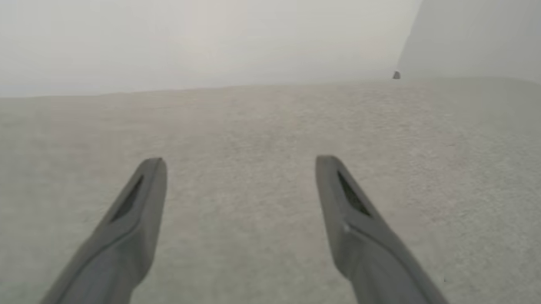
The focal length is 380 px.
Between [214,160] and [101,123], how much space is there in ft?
0.307

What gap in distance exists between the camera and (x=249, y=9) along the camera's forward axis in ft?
1.637

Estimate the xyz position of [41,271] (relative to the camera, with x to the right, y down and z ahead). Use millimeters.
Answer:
(-104, 55, 171)

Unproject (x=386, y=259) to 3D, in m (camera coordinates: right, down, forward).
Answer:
(0.022, 0.020, 0.076)

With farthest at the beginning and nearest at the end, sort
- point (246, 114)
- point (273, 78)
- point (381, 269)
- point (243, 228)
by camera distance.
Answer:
point (273, 78) → point (246, 114) → point (243, 228) → point (381, 269)

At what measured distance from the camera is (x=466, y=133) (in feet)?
1.129

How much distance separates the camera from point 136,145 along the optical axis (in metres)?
0.255

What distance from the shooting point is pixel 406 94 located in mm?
400

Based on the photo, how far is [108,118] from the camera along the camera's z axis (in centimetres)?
27.9

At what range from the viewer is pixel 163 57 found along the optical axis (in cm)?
48.3

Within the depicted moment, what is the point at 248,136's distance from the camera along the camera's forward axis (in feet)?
0.934

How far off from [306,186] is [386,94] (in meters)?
0.193

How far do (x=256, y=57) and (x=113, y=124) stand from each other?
319 mm

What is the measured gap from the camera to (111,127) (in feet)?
0.887

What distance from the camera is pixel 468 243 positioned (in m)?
0.232

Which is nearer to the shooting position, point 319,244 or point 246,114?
point 319,244

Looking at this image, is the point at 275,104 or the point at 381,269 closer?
the point at 381,269

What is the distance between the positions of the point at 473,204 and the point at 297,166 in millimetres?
119

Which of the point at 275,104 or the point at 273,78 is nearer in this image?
the point at 275,104

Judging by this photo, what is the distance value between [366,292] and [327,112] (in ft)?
0.888

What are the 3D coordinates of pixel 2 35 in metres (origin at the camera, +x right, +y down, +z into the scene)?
(-0.296, -0.127, 0.381)

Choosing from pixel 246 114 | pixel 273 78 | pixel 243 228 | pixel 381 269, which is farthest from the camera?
pixel 273 78

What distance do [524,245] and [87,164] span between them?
0.273m
